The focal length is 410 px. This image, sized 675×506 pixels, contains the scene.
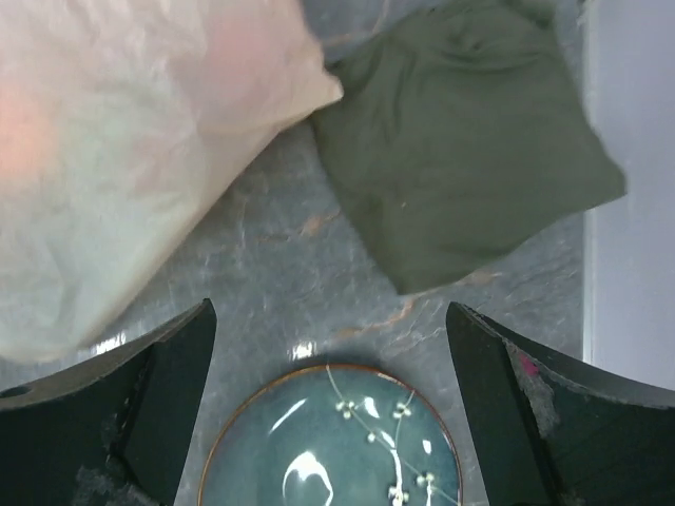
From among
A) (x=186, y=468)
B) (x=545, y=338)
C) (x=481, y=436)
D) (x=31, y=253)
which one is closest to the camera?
(x=481, y=436)

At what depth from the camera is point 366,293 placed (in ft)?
1.22

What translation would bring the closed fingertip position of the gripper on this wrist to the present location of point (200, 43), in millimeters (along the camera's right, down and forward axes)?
(-72, -136, 75)

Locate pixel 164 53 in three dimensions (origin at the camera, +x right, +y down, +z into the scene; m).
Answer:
(-0.092, -0.108, 0.219)

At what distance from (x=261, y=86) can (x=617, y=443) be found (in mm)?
246

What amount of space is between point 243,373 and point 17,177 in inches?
8.38

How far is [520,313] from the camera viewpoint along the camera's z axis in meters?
0.39

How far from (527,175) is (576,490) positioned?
1.112ft

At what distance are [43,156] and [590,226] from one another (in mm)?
459

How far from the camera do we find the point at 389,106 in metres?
0.36

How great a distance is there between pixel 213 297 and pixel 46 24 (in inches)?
8.45

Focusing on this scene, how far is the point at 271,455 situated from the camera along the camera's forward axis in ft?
1.14

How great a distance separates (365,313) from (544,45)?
0.30 meters

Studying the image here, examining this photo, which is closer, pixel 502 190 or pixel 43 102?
pixel 43 102

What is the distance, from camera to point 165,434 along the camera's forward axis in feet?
0.35

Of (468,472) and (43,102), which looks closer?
(43,102)

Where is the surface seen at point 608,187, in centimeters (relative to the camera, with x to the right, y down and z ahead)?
(24.7, -6.1, 37.0)

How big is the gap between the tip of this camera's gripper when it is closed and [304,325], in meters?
0.22

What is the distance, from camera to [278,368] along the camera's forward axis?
35.4 cm

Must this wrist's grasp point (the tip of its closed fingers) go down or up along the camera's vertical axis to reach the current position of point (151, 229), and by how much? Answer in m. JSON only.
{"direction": "up", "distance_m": 0.037}

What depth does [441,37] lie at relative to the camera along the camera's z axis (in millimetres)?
360

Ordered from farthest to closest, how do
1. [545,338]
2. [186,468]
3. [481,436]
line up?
[545,338] → [186,468] → [481,436]

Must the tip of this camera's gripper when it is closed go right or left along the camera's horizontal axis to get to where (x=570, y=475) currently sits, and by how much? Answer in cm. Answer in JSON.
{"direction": "right", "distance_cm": 4.4}

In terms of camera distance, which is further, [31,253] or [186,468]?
[186,468]

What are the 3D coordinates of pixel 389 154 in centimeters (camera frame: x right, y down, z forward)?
(4.7, -8.7, 36.1)

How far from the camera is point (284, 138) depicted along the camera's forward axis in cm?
37.1

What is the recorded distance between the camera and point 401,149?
361 mm
